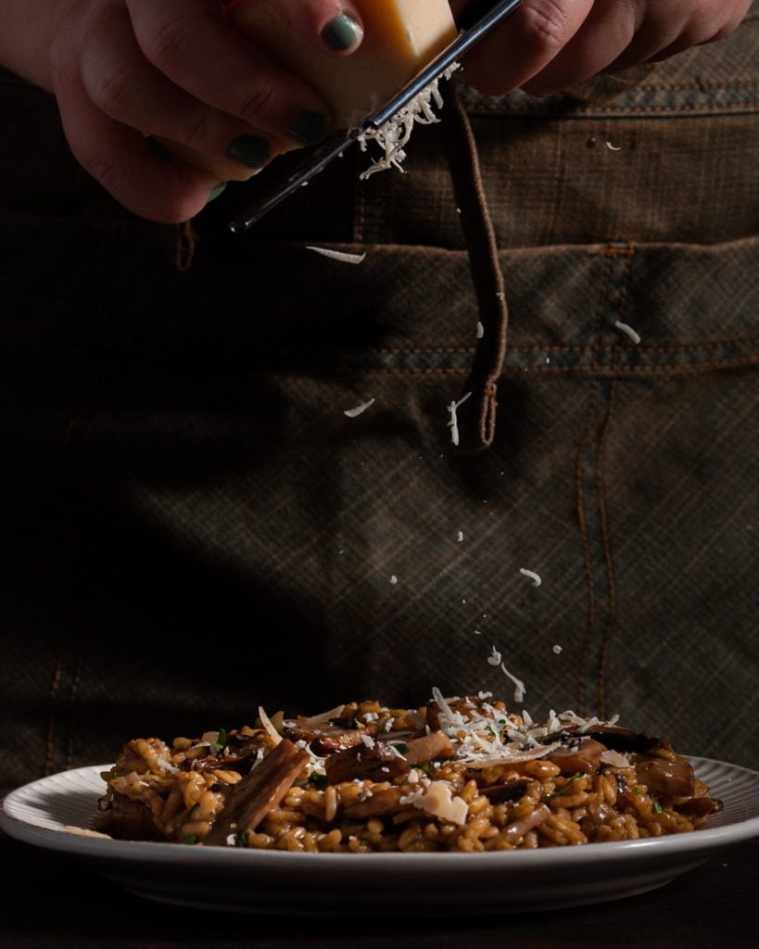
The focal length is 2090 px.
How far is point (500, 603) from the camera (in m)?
0.91
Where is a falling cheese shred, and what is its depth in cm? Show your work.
Position in the image: (338, 255)
Endpoints: (306, 248), (363, 260)
Size in pixels = sqrt((363 - 306)**2 + (260 - 248)**2) = 58 px
True size ~ 2.4 cm
Distance = focal length * true size / size in pixels = 2090 * 2.4 / 58 = 86.5 cm
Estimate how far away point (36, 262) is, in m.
0.90
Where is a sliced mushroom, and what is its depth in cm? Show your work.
Position in the image: (258, 791)
Endpoints: (210, 842), (298, 749)
Size in pixels = sqrt((298 - 210)**2 + (842 - 749)**2) = 128 px
True size ~ 4.1 cm
Distance = focal length * true size / size in pixels = 2090 * 4.1 / 128 = 66.9 cm
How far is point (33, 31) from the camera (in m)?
0.83
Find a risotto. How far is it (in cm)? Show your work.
Position in the image: (403, 780)
Endpoints: (109, 785), (697, 780)
Size in pixels = sqrt((697 - 109)**2 + (785 - 780)**2) = 588 px
True size ~ 19.3 cm
Distance = focal length * true size / size in pixels = 2090 * 19.3 / 588 = 68.6 cm
